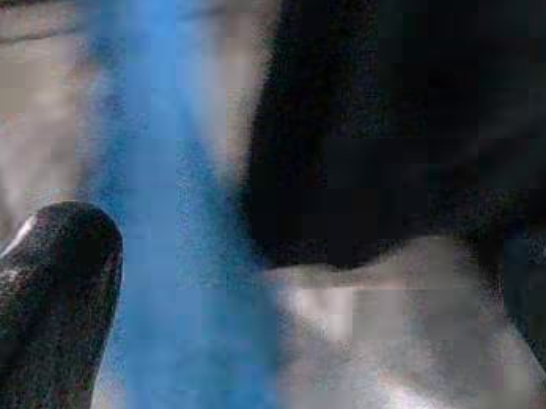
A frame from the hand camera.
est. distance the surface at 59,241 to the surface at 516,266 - 0.066 m
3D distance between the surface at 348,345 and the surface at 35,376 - 0.843 m
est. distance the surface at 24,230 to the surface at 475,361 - 0.879 m
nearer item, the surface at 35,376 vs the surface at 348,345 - the surface at 35,376
